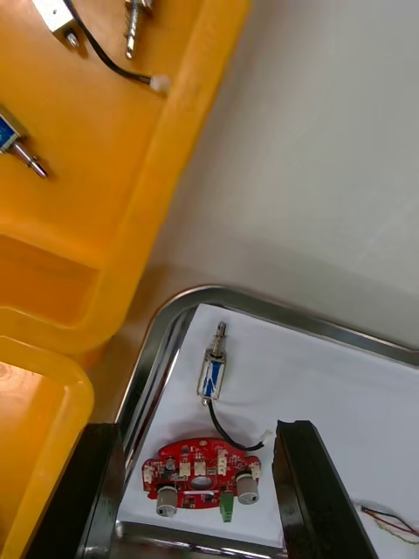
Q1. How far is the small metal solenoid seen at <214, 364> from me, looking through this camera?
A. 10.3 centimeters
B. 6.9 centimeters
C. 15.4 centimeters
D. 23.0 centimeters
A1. D

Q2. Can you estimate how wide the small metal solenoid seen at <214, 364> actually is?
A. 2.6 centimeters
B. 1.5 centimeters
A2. B

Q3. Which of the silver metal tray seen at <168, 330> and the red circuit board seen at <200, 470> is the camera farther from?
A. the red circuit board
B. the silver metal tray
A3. A

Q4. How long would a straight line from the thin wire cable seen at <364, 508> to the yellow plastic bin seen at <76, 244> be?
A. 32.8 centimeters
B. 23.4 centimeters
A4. A

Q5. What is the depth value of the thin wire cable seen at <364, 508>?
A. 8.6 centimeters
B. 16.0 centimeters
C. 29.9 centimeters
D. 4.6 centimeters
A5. C

